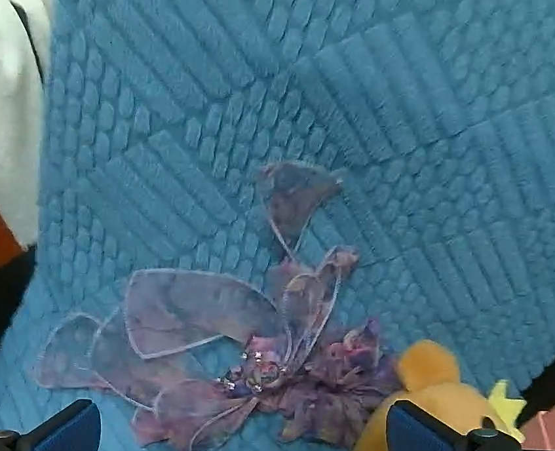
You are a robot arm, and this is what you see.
**Does the point at x=533, y=322 appear deeper in the image than the point at x=445, y=380?**
yes

**i need the depth for the point at x=71, y=290**
~288 millimeters

**Estimate the distance from the camera to the point at x=411, y=188.**
~254 millimeters

